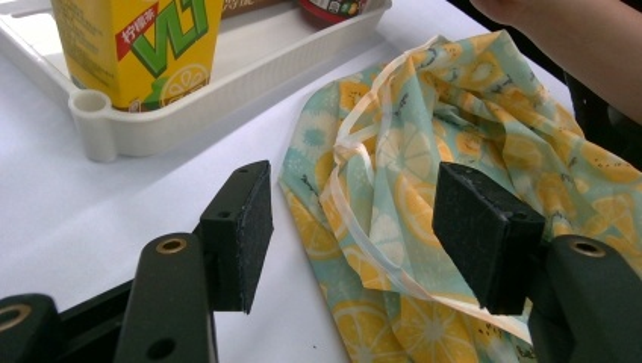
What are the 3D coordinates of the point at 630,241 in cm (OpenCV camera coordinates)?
(20.5, 4.0, 21.6)

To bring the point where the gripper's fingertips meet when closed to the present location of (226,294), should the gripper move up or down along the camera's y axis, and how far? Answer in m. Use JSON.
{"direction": "down", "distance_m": 0.024}

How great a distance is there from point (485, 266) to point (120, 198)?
0.556 ft

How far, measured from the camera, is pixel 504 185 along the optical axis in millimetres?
296

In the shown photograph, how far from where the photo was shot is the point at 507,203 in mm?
76

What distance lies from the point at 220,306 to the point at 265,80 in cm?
18.5

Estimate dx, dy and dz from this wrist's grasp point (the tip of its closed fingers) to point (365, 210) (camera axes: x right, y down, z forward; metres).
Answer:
(0.012, 0.012, 0.049)

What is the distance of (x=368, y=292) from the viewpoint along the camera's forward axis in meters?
0.161

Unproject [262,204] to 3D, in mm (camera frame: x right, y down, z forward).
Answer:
(-16, 7, 92)

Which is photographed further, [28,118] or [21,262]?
[28,118]

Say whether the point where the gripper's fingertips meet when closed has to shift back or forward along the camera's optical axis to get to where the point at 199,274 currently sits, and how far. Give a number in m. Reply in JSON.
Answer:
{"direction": "back", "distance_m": 0.051}

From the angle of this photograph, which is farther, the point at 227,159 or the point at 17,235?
the point at 227,159

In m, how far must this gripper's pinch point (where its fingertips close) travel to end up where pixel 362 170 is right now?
0.058

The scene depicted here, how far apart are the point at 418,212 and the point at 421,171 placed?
0.081 ft

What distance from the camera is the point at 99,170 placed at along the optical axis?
0.172 m

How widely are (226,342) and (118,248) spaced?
0.223 feet

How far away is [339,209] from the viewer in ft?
0.503

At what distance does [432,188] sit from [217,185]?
0.394 ft

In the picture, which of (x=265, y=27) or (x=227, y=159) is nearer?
(x=227, y=159)

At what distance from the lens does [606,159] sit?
0.239 m

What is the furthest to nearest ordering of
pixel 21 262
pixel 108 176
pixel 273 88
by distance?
pixel 273 88
pixel 108 176
pixel 21 262

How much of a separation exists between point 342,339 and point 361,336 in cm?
1.1

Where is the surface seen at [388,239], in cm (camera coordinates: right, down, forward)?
(3.0, 2.6, 14.7)

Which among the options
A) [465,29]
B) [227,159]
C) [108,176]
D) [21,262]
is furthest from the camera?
[465,29]

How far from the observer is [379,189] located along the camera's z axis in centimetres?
15.9

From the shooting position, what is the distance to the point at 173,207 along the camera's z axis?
0.581ft

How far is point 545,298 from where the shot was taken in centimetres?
6.7
